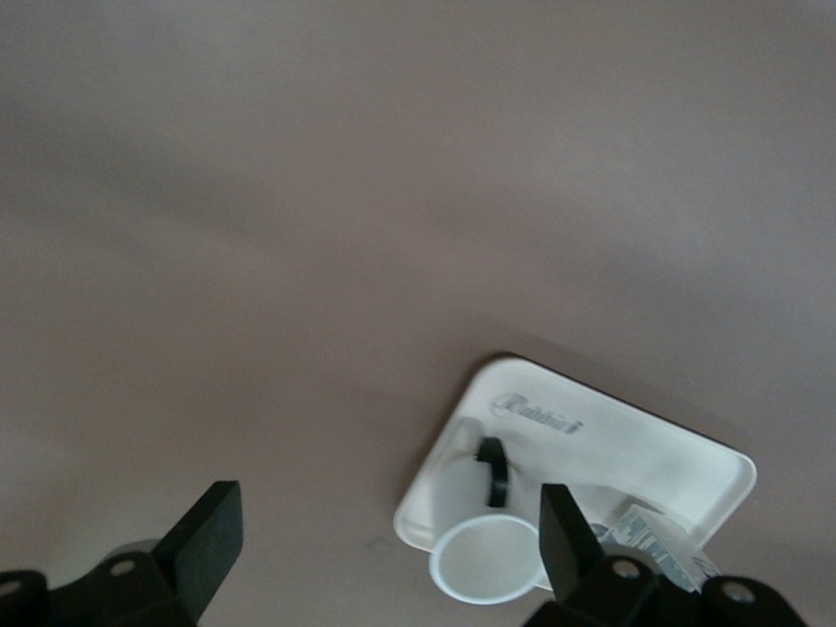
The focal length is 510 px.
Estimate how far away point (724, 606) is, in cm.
9.2
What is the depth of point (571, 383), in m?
0.444
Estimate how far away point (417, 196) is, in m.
0.381
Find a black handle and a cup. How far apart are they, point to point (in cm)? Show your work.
Black handle: pixel (491, 451), depth ≈ 41.4 cm
Cup: pixel (486, 562), depth ≈ 43.8 cm
Offset across the image ≈ 10.3 cm
Depth offset = 43.8 − 41.4 = 2.4 cm
Total distance = √(offset across the image² + depth offset²) = √(10.3² + 2.4²) = 10.6 cm
